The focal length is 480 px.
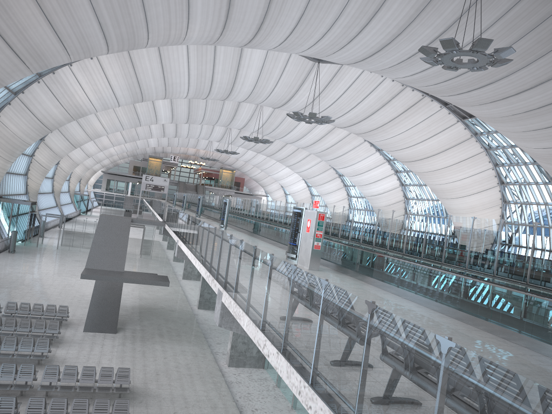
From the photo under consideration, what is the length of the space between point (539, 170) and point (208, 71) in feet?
100

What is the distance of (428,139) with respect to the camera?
47.1 meters

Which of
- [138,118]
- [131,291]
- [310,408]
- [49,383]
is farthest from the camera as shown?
[138,118]

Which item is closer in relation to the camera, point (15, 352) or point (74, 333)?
point (15, 352)

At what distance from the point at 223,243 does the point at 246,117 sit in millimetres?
52456

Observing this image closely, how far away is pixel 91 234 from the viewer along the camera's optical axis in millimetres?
45759

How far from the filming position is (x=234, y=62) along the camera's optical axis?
3941 centimetres

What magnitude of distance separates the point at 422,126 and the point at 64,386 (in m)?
39.6

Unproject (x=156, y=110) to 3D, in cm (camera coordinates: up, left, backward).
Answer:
(1163, 1443, -5779)

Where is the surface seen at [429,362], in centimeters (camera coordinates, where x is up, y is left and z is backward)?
(-98, -97, -302)

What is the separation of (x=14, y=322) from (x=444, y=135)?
39674mm

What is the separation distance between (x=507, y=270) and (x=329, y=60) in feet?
81.6

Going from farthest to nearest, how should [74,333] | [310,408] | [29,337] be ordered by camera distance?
[74,333] → [29,337] → [310,408]

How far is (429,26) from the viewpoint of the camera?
84.7 ft

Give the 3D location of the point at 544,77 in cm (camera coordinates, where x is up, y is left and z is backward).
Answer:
(766, -1595, -2837)

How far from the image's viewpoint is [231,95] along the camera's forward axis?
148 ft

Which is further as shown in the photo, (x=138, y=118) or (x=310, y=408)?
(x=138, y=118)

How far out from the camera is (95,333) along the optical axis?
70.0ft

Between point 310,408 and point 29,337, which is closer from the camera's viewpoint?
point 310,408

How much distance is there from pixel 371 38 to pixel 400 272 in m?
19.1

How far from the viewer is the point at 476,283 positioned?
940cm

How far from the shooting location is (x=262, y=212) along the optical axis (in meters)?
31.3

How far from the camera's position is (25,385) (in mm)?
14308
